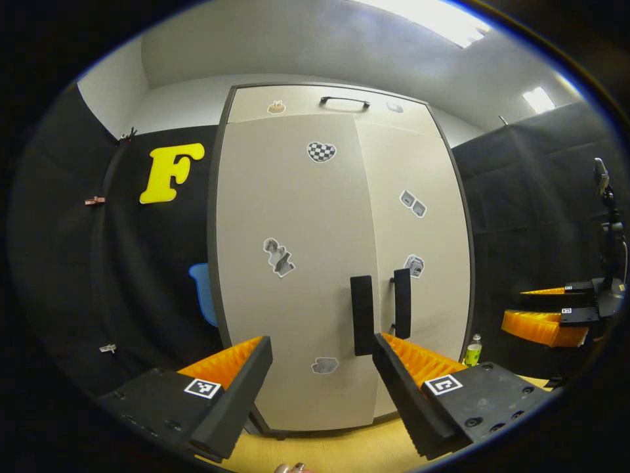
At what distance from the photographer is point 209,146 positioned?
82.5 cm

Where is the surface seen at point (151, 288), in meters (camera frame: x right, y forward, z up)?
(-0.663, 0.638, -0.231)

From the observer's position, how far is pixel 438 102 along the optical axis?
179.7 cm

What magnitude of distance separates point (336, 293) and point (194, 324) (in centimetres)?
71.9

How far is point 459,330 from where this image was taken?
361 mm

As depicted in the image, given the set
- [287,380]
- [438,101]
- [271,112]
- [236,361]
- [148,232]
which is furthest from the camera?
[438,101]

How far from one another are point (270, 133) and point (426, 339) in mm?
568

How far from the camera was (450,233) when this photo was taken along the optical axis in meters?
0.38

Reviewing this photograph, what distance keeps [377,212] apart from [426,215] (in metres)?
0.11

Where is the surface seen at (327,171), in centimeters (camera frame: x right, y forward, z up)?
(1.9, 32.6, 12.1)

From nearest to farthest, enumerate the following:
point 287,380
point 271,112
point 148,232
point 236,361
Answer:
1. point 236,361
2. point 287,380
3. point 271,112
4. point 148,232

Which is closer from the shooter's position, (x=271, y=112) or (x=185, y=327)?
(x=271, y=112)

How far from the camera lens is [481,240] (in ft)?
3.43

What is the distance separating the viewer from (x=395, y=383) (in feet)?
0.26

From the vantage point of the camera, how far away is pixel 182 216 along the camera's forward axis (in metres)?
0.74

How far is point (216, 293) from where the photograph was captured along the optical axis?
1.006 feet

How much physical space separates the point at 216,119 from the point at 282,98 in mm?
753

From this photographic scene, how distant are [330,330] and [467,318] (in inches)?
13.72

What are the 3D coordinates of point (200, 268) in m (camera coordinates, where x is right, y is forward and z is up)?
(-0.455, 0.737, -0.141)

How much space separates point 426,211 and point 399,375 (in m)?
0.38

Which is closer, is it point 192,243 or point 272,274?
point 272,274

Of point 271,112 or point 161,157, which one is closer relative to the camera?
point 271,112

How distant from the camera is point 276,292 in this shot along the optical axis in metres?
0.30
